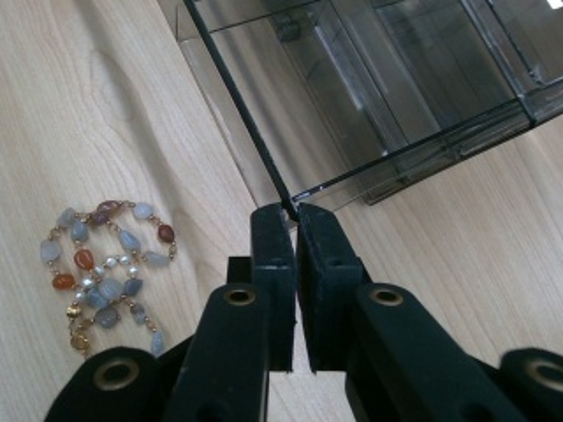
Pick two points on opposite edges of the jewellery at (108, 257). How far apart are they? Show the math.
True span: about 5.9 cm
Edge pixels: (107, 201), (110, 327)
Span in the image = sqrt((110 - 107)^2 + (327 - 201)^2) = 126 px
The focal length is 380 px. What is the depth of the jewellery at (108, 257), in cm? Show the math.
Depth = focal length * true span / span in the image = 380 * 5.9 / 126 = 17.8 cm
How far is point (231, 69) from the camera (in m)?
0.218
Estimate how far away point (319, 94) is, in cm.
22.6
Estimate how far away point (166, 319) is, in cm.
18.0
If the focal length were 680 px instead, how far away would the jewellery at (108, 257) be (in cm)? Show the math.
Depth = focal length * true span / span in the image = 680 * 5.9 / 126 = 31.8 cm
